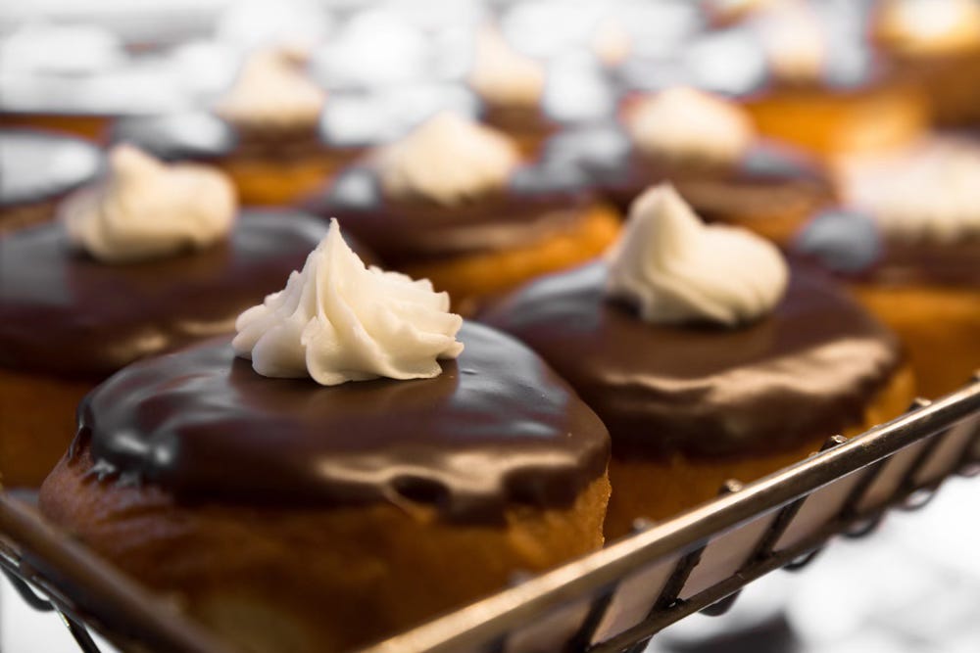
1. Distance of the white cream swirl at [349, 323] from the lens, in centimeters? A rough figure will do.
25
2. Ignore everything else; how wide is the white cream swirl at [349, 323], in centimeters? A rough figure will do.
4
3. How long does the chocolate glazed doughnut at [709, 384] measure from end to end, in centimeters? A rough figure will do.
8
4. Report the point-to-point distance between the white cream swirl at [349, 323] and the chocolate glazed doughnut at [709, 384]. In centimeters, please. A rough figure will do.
7
